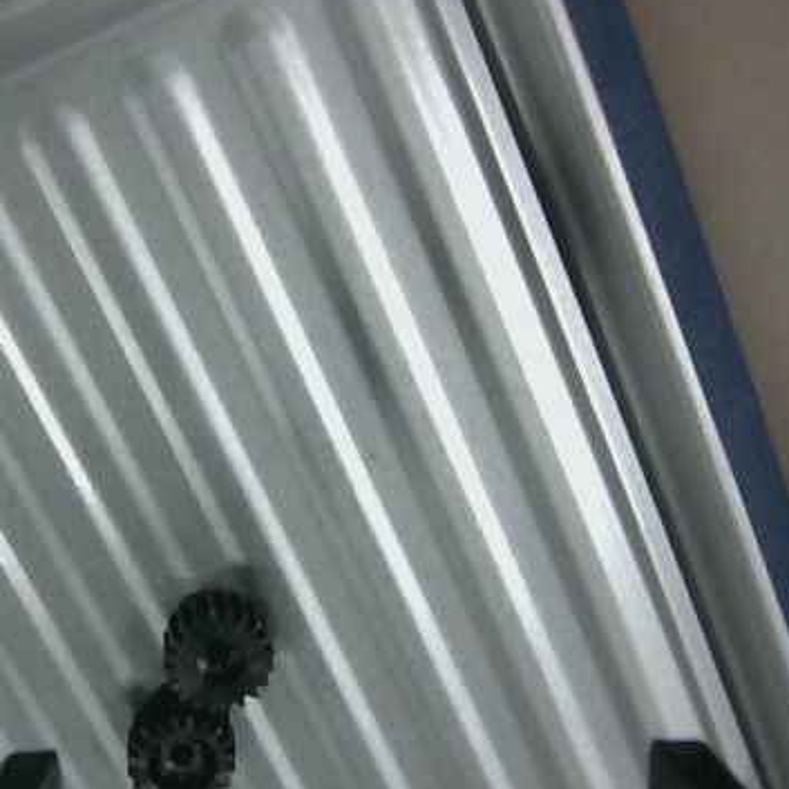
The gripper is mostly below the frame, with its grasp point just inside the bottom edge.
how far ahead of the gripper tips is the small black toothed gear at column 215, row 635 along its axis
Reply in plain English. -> The axial distance from the jaws to the small black toothed gear at column 215, row 635 is 0.041 m.
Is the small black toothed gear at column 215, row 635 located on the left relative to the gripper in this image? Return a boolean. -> true
